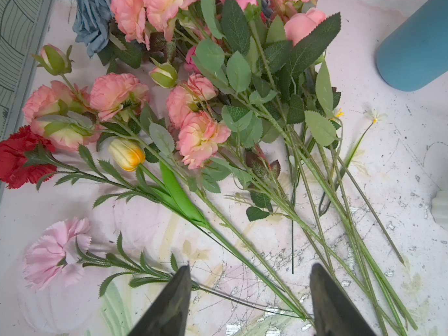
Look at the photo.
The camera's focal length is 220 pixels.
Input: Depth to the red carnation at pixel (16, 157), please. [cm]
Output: The camera is 23.9 cm from the red carnation at pixel (16, 157).
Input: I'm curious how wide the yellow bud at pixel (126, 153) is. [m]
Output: roughly 0.043 m
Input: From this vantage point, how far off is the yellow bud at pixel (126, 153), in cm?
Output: The depth is 26.9 cm.
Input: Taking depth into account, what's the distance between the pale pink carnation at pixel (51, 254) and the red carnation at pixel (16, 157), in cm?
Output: They're about 10.8 cm apart.
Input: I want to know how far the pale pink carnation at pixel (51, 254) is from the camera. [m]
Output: About 0.228 m from the camera.
